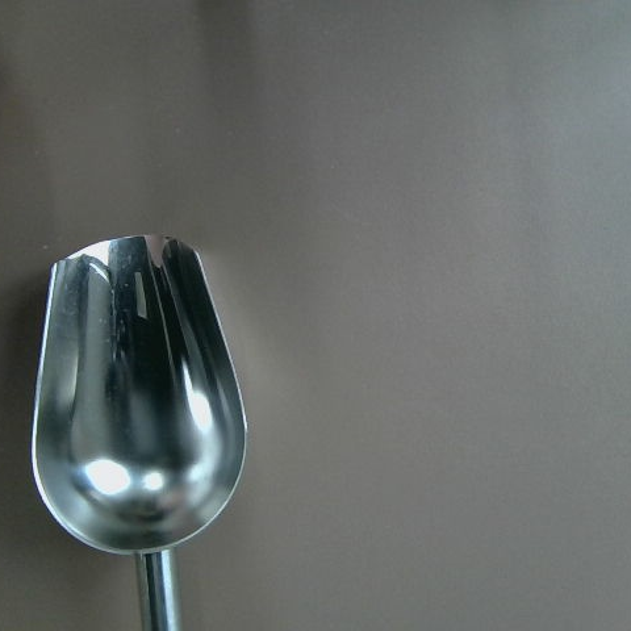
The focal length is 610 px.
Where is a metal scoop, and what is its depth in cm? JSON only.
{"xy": [140, 426], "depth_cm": 29.2}
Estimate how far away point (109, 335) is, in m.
0.295
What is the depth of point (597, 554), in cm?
33.0
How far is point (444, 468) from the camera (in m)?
0.324
